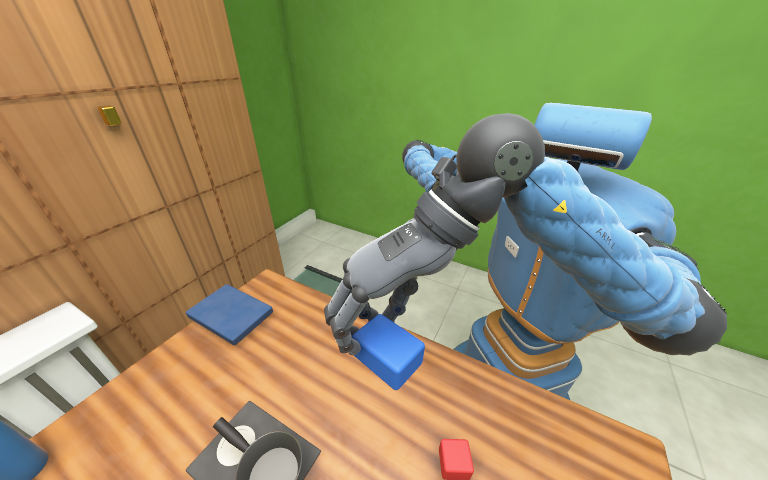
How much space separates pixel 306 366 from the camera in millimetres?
784

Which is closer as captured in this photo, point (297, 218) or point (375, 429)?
point (375, 429)

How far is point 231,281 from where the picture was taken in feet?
5.442

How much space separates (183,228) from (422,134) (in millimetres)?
1495

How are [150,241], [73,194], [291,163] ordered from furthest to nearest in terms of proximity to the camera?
[291,163]
[150,241]
[73,194]

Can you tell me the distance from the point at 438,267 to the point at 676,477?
1.746 metres

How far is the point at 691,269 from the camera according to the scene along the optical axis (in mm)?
498

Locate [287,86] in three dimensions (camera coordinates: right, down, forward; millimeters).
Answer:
(-741, -1179, 2232)

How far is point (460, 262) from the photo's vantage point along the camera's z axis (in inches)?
91.58

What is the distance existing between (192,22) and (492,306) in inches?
83.94

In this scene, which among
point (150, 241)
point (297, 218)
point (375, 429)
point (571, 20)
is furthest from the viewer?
point (297, 218)

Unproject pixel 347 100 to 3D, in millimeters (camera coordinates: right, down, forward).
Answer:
(-265, -1013, 2111)

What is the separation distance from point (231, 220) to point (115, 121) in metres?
0.642

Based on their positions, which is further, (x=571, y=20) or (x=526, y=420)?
(x=571, y=20)

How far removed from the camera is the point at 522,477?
1.934 ft

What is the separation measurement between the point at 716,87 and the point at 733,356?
149.8cm

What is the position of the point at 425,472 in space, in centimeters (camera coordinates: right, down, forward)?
(8.5, 47.5, 59.4)

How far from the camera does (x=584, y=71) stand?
56.16 inches

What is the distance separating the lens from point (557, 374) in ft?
3.419

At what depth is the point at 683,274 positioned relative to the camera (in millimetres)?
383

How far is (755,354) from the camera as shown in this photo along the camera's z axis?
5.451 feet

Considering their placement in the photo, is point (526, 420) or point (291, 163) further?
point (291, 163)

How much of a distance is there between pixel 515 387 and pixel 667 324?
543 millimetres
